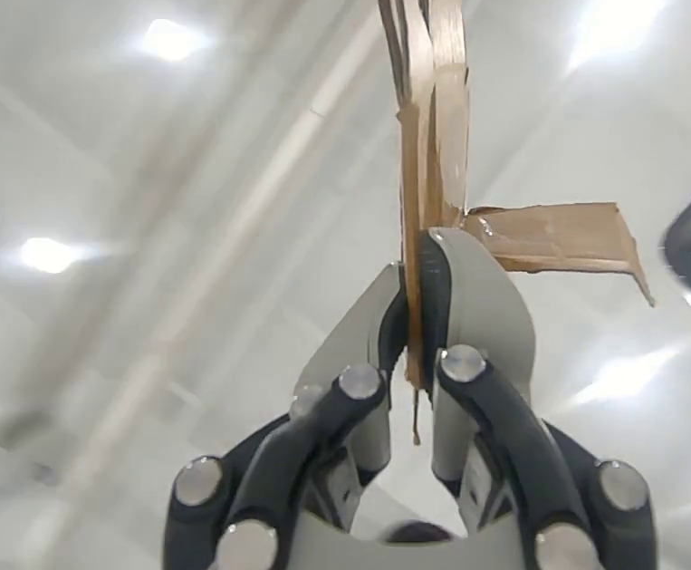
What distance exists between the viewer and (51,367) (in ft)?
17.785

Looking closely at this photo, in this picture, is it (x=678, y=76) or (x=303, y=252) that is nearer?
(x=678, y=76)

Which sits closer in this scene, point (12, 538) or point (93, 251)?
point (93, 251)

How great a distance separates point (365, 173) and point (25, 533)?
5977 mm

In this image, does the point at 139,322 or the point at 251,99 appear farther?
the point at 139,322

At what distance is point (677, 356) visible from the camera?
4018 millimetres

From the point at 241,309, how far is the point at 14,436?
10.496ft

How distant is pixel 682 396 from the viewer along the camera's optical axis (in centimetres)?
411.1

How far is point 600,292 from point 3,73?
5860mm

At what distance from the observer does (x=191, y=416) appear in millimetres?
5678

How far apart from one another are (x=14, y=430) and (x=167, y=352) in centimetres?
227.0

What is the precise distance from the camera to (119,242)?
500.2 cm

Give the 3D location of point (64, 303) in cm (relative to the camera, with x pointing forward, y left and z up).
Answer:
(510.7, 306.6, -19.4)

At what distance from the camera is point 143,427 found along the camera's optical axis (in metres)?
5.782

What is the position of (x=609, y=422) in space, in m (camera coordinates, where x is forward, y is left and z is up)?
(4.381, -2.845, -1.478)

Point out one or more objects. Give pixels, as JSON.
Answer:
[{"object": "carton", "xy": [434, 100]}]

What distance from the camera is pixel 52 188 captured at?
14.721 ft

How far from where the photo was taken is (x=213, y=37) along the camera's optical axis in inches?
165.58
